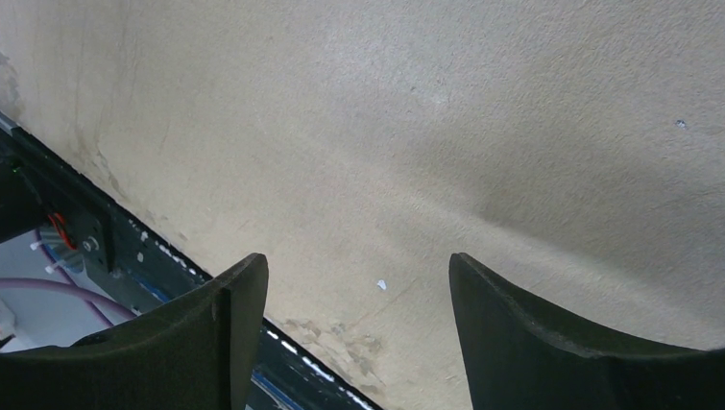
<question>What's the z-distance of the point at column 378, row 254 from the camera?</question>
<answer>8.0 in</answer>
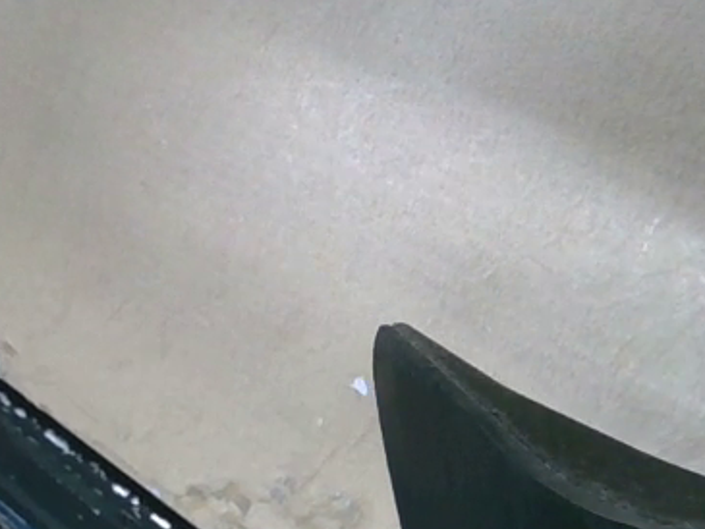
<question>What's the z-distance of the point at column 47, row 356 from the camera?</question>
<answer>12.6 in</answer>
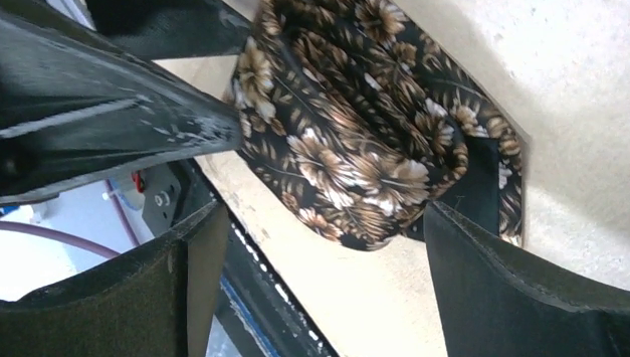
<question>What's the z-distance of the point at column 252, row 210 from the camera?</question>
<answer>11.9 in</answer>
